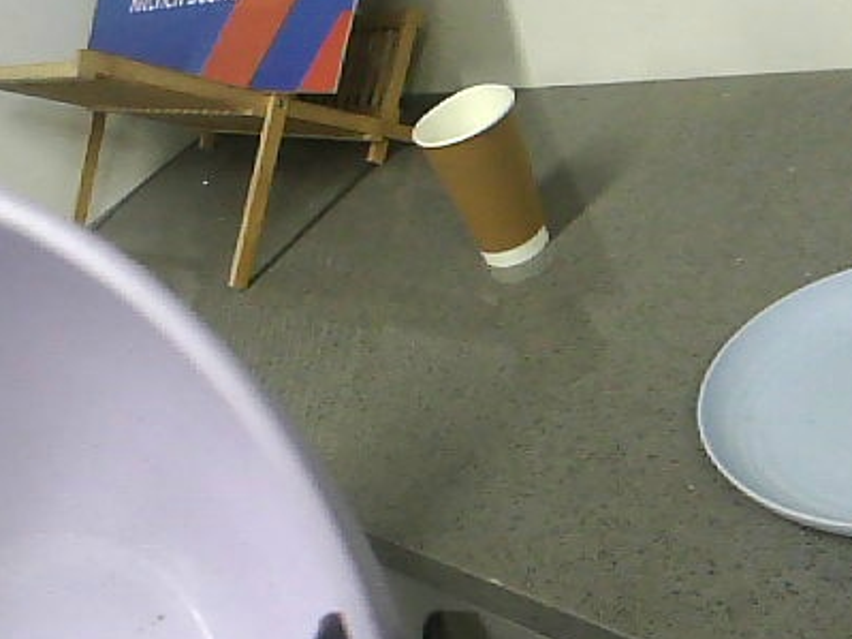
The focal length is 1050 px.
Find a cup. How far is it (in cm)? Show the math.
Position in the image: (470, 137)
Edges: (453, 97), (542, 248)
Size in the image = sqrt((542 - 453)**2 + (248 - 97)**2) = 175 px
Real size ~ 14.8 cm
Distance = focal length * real size / size in the image = 1050 * 14.8 / 175 = 88.8 cm
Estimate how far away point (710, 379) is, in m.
0.651
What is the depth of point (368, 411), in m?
0.835
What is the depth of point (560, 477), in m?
0.688
